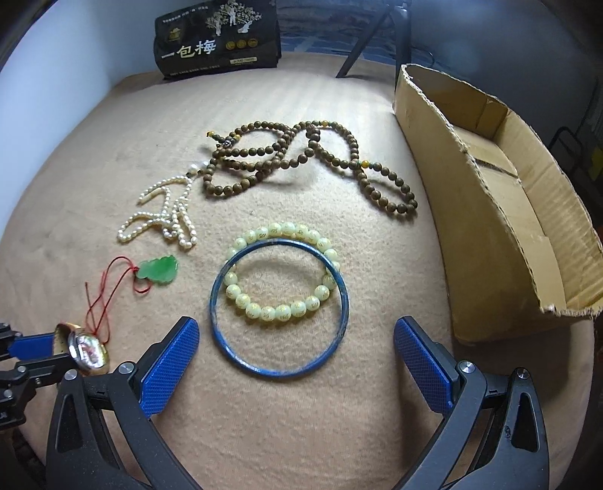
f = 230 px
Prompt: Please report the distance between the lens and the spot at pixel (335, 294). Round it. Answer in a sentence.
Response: The camera sees the spot at pixel (335, 294) at a depth of 12cm.

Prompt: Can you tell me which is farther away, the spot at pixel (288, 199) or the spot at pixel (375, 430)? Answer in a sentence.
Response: Of the spot at pixel (288, 199) and the spot at pixel (375, 430), the one sitting further away is the spot at pixel (288, 199).

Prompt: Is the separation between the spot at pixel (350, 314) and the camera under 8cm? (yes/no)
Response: No.

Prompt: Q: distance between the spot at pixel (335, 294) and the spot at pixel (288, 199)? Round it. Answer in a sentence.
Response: Taking depth into account, the spot at pixel (335, 294) and the spot at pixel (288, 199) are 7cm apart.

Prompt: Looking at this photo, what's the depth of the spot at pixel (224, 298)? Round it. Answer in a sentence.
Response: Along the camera's viewing axis, the spot at pixel (224, 298) is 12cm out.

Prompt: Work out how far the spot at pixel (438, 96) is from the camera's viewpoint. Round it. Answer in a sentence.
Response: The spot at pixel (438, 96) has a depth from the camera of 19cm.

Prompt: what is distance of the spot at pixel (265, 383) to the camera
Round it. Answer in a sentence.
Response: From where the picture was taken, the spot at pixel (265, 383) is about 10cm away.

